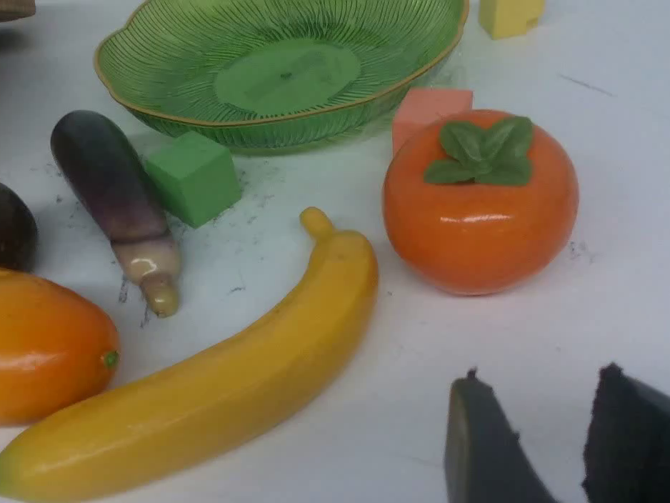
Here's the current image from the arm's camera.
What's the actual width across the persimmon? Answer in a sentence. Edge to edge, the persimmon spans 79 mm.
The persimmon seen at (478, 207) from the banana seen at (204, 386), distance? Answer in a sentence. Measured in 3D, the distance from the persimmon to the banana is 126 mm.
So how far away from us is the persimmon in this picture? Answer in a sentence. The distance between the lens and the persimmon is 255 mm.
